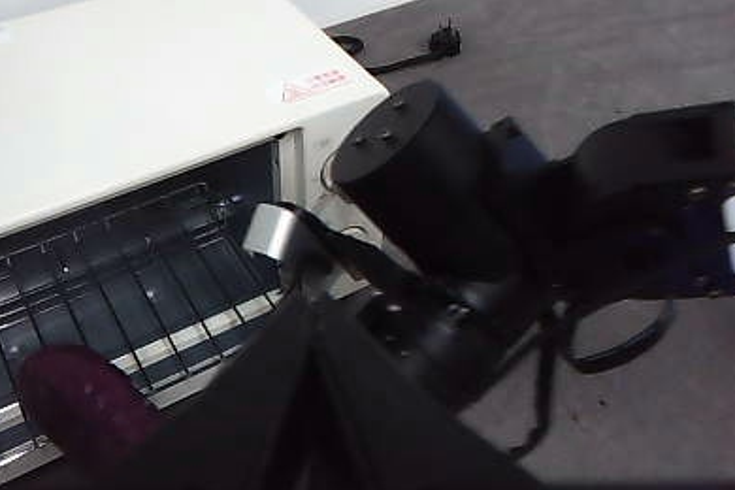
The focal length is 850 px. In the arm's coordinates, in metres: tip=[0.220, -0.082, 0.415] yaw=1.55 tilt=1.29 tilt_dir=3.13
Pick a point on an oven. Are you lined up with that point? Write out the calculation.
Oven: pixel (34, 112)
Where the gripper would land if lowered vertically: below the picture
Offset right in the picture ≈ -0.171 m
Offset up in the picture ≈ 0.347 m
Picture right, in the arm's axes = (cos(yaw), sin(yaw)) = (cos(1.55), sin(1.55)) = (0.021, 1.000)
Picture up, in the arm's axes = (-sin(yaw), cos(yaw)) = (-1.000, 0.021)
Move = offset right * picture right + offset up * picture up = -0.171 * (0.021, 1.000) + 0.347 * (-1.000, 0.021) = (-0.351, -0.164) m
Target = tip + move = (0.220, -0.082) + (-0.351, -0.164) = (-0.131, -0.246) m
Length of the move = sqrt((-0.351)^2 + (-0.164)^2) = 0.387 m
Lined up (within 0.02 m)? 0.387 >= 0.02, so no
